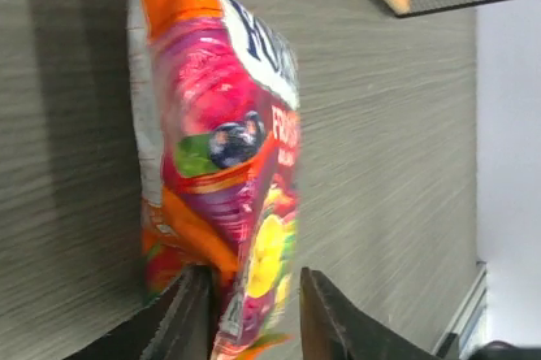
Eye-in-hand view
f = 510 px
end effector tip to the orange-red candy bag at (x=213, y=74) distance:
59 millimetres
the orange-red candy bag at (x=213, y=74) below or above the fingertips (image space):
above
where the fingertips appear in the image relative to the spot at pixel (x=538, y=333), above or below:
above
